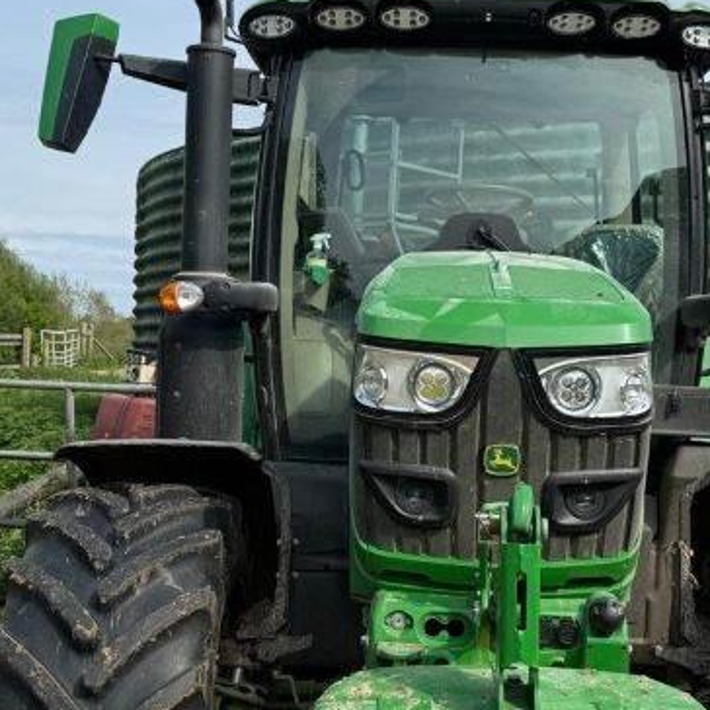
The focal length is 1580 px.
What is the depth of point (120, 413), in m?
8.539
